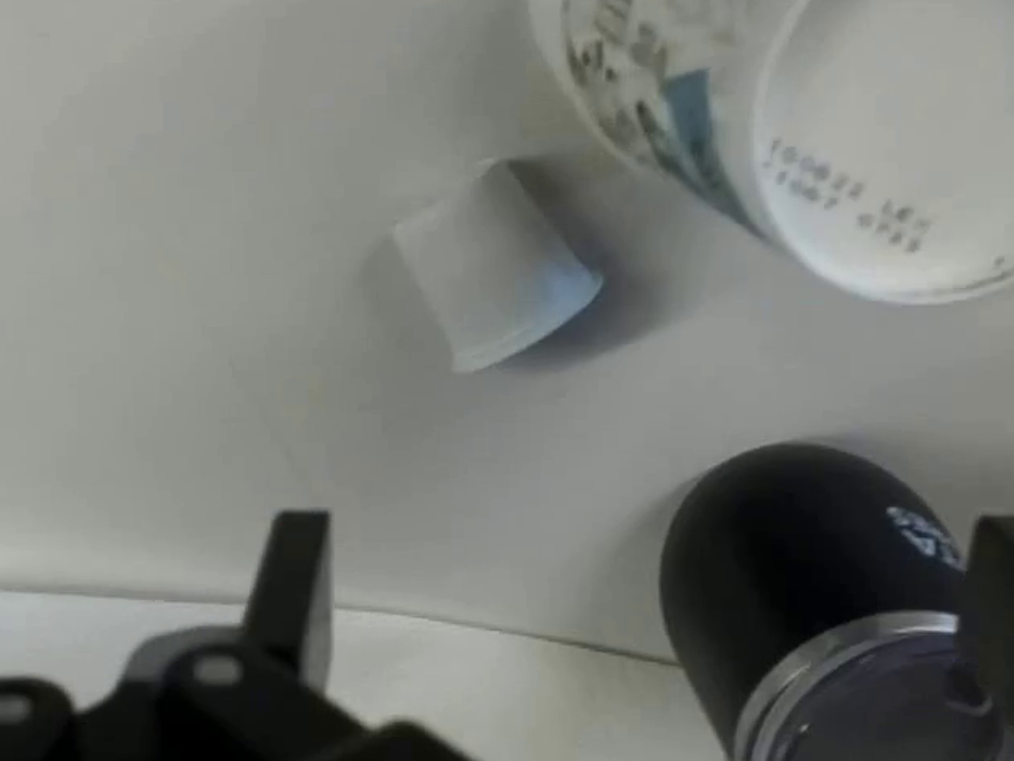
Tell me the width of the small white cup located at (501, 277) in the real world.
0.041 metres.
What's the distance from my viewpoint to the small white cup located at (501, 277)?
0.319 metres.
